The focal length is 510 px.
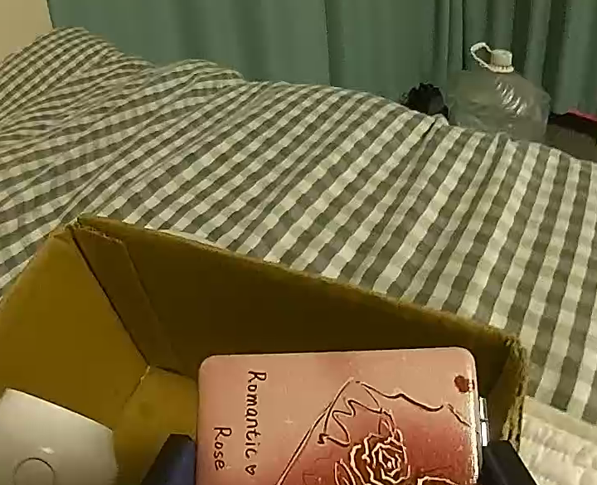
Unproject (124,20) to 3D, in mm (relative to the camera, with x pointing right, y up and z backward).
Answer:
(-358, 463, -944)

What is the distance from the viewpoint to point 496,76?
1.308m

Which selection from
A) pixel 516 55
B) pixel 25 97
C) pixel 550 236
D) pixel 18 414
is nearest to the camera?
pixel 18 414

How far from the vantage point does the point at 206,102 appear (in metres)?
0.509

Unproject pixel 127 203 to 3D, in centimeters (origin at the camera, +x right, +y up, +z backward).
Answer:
(-12.4, 3.0, -35.9)

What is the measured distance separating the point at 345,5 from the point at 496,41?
0.800 metres

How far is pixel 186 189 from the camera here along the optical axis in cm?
37.2

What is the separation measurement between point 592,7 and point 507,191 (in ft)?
5.795

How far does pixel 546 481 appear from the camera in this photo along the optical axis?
0.196 m

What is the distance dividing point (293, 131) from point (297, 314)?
275 millimetres

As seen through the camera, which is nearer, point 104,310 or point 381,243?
point 104,310

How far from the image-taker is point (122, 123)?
0.475m

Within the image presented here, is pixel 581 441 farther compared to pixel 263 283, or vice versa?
pixel 581 441

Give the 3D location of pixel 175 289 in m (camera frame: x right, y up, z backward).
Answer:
(-0.050, -0.018, -0.206)

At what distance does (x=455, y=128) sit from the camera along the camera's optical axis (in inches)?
16.17

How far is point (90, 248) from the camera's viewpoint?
0.207m

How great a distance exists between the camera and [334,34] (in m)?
1.440

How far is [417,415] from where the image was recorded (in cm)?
10.4

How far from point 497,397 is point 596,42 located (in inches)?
79.18

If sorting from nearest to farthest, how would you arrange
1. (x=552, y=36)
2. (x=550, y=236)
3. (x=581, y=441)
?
(x=581, y=441), (x=550, y=236), (x=552, y=36)

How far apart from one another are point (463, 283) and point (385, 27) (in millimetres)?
1590

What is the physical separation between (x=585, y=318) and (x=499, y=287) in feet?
0.176
